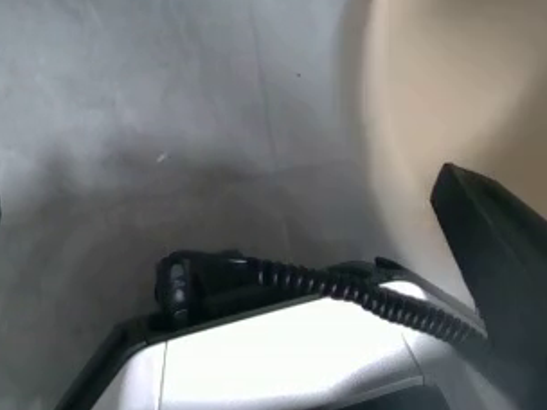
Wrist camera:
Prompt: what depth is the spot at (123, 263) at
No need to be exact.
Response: 26 in.

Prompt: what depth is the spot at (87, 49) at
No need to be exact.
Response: 25 in.

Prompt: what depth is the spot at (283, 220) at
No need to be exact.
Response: 29 in.

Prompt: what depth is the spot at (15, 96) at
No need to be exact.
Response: 24 in.

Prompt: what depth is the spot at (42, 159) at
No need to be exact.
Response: 25 in.

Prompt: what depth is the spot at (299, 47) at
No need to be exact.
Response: 28 in.

